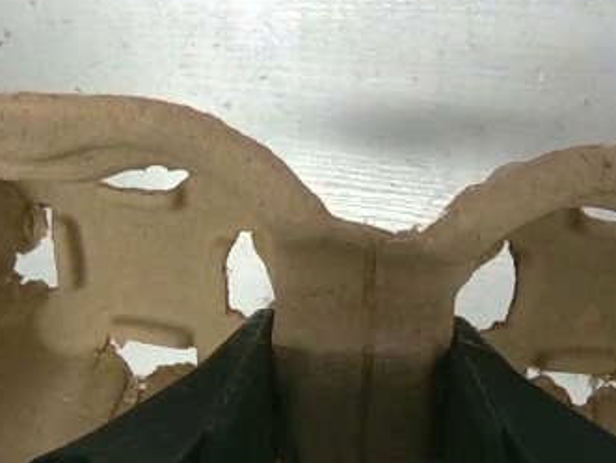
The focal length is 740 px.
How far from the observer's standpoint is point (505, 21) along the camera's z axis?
277mm

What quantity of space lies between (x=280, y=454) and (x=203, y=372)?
0.033 m

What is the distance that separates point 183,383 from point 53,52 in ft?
0.868

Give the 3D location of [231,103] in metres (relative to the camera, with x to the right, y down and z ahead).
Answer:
(-0.032, -0.055, 0.316)

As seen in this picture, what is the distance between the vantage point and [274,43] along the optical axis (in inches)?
11.96

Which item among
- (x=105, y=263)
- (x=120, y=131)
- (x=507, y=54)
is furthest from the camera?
(x=507, y=54)

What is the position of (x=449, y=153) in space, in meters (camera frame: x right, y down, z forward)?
(0.058, -0.032, 0.297)

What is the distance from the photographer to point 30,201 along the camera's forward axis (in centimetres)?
16.5

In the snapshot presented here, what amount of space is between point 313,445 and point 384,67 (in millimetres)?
198

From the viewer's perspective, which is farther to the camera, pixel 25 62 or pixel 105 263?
pixel 25 62

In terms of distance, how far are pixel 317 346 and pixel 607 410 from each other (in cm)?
7.6

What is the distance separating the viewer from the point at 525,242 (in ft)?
0.466

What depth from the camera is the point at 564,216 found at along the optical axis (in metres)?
0.140

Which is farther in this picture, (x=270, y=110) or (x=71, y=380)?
(x=270, y=110)

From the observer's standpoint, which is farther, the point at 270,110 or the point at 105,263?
the point at 270,110

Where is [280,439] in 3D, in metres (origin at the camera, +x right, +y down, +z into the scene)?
(-0.005, 0.037, 0.132)

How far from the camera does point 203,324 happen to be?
0.170 meters

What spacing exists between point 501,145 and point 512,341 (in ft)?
0.497

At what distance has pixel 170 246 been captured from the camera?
162mm

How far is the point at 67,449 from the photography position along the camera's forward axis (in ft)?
0.268

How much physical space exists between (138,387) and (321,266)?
80 millimetres

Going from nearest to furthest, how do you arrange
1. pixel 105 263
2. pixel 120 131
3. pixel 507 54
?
pixel 120 131 < pixel 105 263 < pixel 507 54

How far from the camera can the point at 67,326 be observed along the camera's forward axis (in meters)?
0.177
